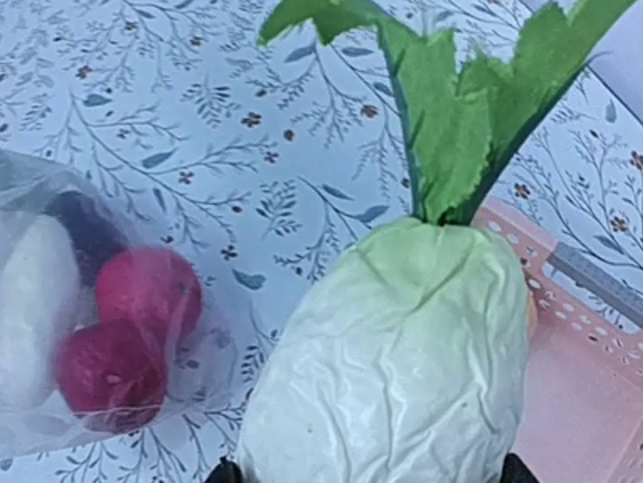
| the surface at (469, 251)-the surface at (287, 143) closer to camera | the surface at (469, 251) |
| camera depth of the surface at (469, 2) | 53.1 centimetres |
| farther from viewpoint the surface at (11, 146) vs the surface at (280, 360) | the surface at (11, 146) |
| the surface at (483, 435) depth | 7.7 centimetres |
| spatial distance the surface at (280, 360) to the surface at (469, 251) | 3.5 centimetres |
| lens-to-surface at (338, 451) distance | 7.7 centimetres |
